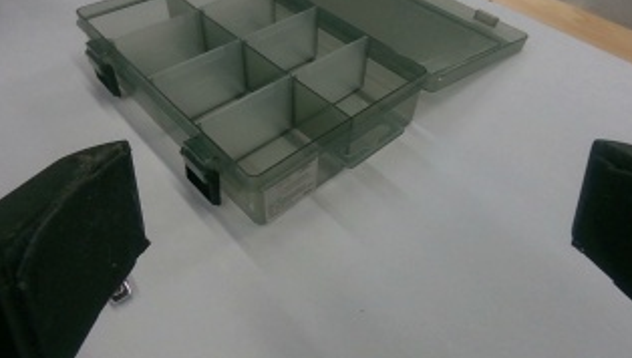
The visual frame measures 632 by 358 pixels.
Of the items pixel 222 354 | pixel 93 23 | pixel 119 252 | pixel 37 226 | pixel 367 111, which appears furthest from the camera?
pixel 93 23

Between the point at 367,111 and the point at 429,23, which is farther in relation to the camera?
the point at 429,23

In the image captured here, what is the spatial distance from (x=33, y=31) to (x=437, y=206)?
334 mm

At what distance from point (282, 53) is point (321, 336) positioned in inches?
7.47

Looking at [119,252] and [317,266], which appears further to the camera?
[317,266]

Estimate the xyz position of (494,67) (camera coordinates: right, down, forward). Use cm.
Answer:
(13.7, -8.6, 32.9)

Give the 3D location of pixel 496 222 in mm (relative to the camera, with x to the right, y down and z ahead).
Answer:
(97, 23, 234)

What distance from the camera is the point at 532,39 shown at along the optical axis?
1.161ft

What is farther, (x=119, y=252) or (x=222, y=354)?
(x=222, y=354)

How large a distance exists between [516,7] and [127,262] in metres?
0.46

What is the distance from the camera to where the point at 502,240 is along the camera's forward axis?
0.23 metres

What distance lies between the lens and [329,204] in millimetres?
240

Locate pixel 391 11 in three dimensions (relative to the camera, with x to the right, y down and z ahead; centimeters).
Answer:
(6.5, -14.5, 37.0)

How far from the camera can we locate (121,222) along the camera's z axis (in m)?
0.08

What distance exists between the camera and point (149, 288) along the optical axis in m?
0.20

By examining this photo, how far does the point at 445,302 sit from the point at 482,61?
0.643ft

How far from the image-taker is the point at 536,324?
19.8 cm

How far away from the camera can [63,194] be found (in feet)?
0.21

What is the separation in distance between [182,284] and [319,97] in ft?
0.38

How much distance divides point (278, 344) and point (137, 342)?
6.0cm

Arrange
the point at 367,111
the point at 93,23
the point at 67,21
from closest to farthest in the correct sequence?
the point at 367,111, the point at 93,23, the point at 67,21

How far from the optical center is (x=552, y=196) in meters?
0.25

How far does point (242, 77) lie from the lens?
28.6 cm
